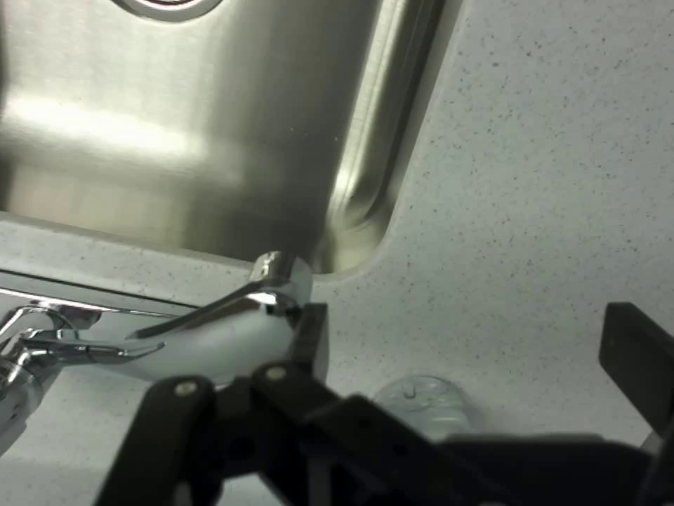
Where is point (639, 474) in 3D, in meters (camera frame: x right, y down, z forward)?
(0.051, 0.037, 0.084)

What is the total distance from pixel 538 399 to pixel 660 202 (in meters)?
0.168

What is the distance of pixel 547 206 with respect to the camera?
305 mm

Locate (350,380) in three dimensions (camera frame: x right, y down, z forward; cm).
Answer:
(1.0, 9.2, 37.2)

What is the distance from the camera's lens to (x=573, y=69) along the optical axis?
0.873ft

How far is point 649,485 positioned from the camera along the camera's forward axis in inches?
2.84

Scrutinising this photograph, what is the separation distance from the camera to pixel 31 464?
0.410 m

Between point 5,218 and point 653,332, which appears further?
point 5,218

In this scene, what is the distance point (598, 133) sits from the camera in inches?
11.15

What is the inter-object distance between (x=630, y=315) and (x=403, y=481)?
98 millimetres

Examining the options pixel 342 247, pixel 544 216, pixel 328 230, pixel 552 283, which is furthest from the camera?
pixel 328 230

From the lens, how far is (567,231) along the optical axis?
0.314 m

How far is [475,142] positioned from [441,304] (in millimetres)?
111

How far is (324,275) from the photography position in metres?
0.338

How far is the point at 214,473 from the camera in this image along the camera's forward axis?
114 millimetres

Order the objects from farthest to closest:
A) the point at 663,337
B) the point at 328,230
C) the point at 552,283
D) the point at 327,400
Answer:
the point at 328,230 → the point at 552,283 → the point at 663,337 → the point at 327,400

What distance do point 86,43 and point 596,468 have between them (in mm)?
449

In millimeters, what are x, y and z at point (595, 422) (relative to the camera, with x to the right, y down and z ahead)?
(203, 133, 395)

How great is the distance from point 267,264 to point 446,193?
0.158 metres

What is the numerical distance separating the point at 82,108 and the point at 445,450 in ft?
1.446

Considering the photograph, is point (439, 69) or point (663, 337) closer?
point (663, 337)

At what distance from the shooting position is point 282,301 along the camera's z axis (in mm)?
166

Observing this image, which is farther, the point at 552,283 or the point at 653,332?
the point at 552,283
